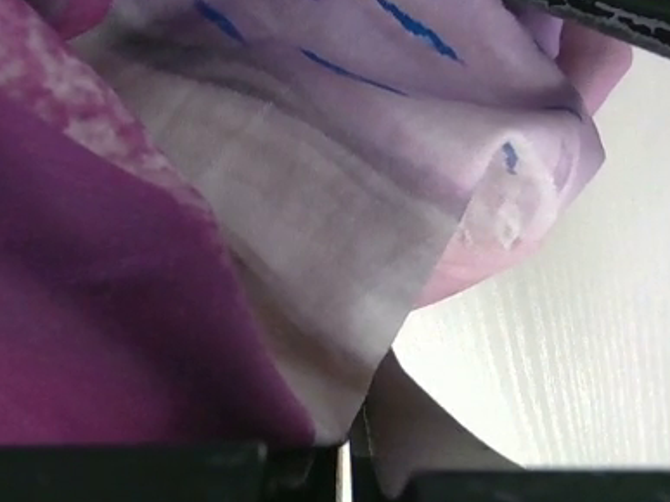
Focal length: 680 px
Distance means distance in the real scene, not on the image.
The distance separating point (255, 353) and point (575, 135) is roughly 2.5 in.
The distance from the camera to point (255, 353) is 3.6 in.
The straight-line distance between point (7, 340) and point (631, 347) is 6.6 in.
